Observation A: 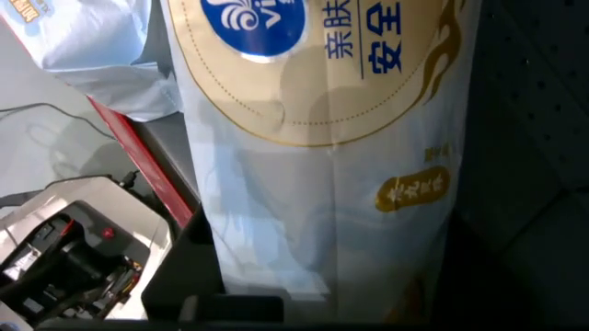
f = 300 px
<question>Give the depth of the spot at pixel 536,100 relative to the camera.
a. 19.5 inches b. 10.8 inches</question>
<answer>b</answer>
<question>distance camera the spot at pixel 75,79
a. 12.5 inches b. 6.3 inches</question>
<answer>b</answer>
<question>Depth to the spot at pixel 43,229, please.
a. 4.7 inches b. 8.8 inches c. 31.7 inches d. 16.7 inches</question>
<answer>c</answer>
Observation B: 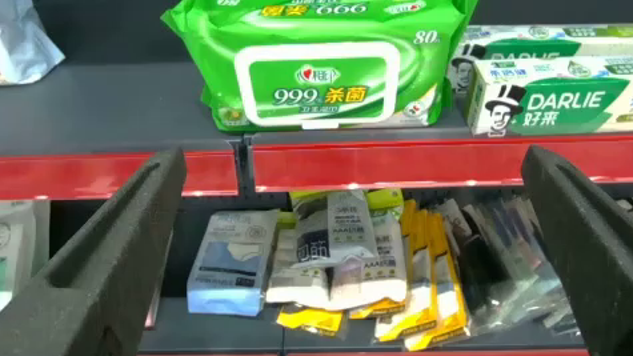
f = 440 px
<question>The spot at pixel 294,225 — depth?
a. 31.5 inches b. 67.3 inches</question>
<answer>a</answer>
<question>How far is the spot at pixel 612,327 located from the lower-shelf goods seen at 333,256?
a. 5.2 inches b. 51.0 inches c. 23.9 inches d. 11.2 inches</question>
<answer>c</answer>
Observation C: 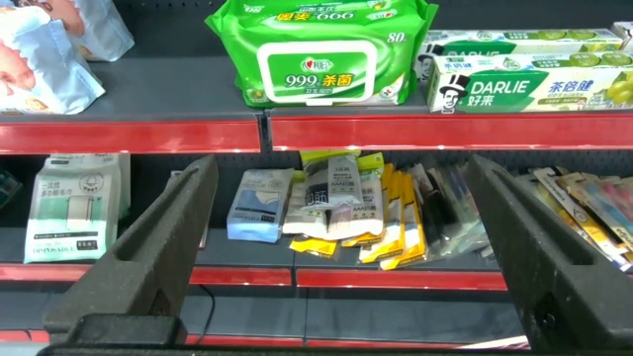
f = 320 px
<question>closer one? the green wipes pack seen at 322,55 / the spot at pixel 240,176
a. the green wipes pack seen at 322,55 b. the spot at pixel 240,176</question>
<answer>a</answer>
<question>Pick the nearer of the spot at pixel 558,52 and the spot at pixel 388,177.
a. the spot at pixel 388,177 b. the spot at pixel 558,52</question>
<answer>b</answer>
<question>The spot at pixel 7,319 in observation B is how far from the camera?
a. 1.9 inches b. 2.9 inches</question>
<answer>b</answer>
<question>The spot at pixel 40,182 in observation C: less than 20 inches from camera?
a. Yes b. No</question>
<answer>b</answer>
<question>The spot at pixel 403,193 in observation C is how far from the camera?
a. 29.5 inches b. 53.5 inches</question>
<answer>a</answer>
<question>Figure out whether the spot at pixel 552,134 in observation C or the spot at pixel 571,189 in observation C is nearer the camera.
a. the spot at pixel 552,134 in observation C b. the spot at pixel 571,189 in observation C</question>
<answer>a</answer>
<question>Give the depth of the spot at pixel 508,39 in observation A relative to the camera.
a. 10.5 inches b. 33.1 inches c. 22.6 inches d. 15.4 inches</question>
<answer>a</answer>
